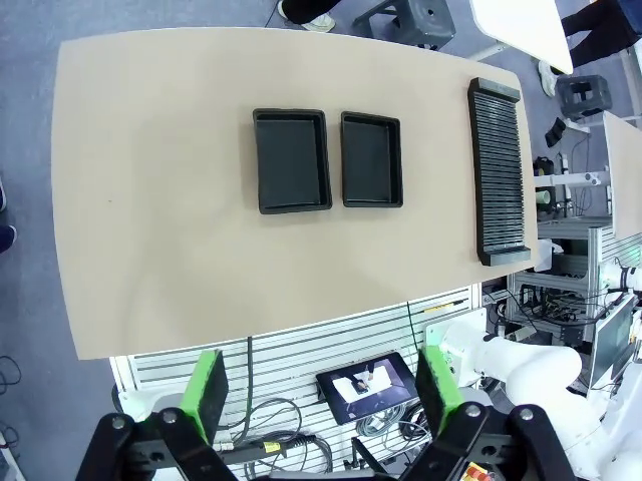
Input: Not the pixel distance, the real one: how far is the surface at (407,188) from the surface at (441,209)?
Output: It comes to 0.110 metres.
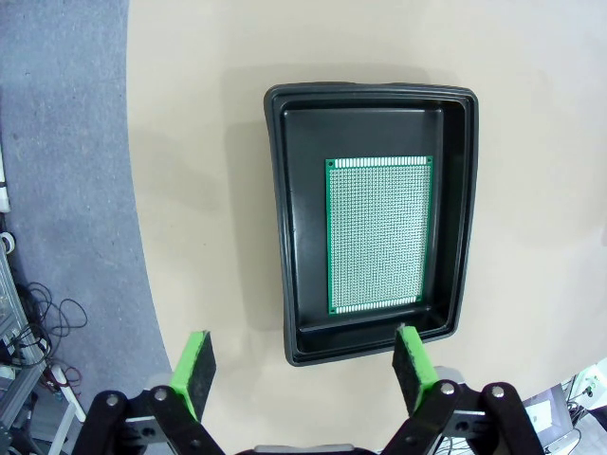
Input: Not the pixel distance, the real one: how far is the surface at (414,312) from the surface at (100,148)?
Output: It comes to 1.060 metres.
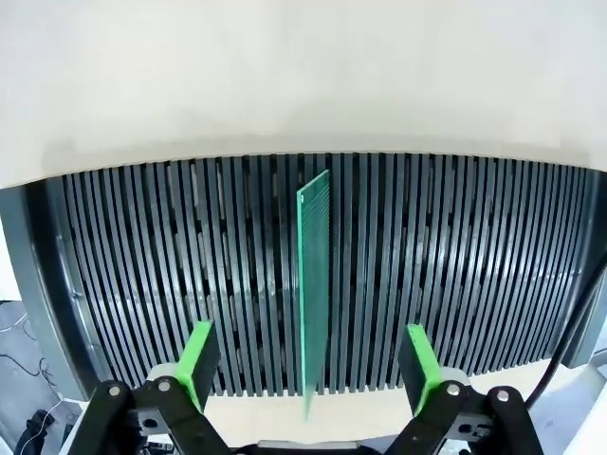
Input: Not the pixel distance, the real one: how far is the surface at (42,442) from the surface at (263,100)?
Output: It comes to 2.337 metres.
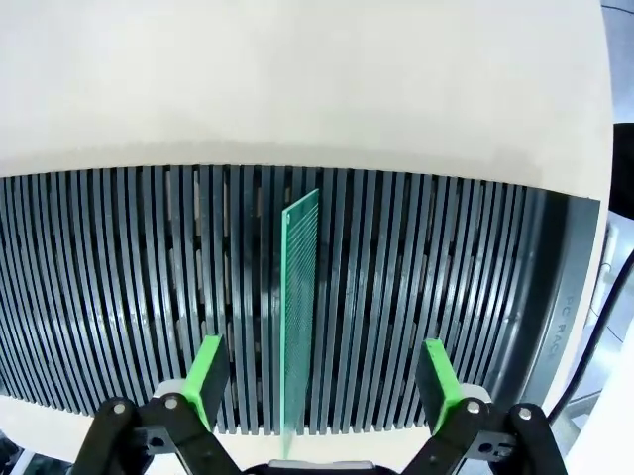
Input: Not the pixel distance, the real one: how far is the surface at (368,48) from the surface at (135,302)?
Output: It comes to 0.202 metres.
